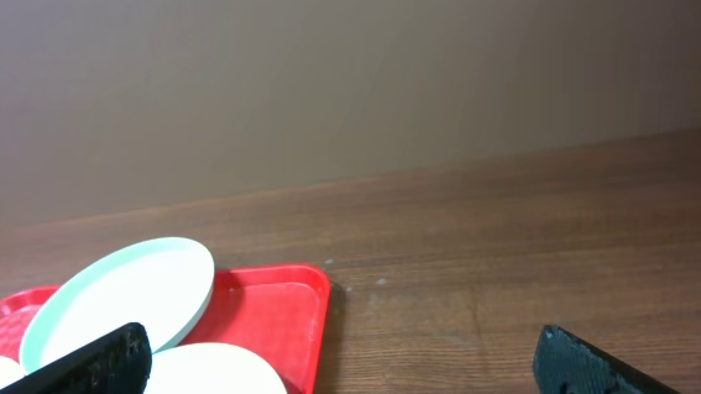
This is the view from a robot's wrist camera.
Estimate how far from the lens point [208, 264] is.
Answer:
40.2 cm
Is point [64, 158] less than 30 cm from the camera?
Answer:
no
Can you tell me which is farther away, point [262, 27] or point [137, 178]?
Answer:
point [137, 178]
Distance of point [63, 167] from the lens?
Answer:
63.0 cm
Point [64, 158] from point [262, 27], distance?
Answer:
39.1 cm
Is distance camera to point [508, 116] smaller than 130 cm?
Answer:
yes
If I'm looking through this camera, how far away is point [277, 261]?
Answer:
45.3 cm
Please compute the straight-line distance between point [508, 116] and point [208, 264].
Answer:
42.9 cm
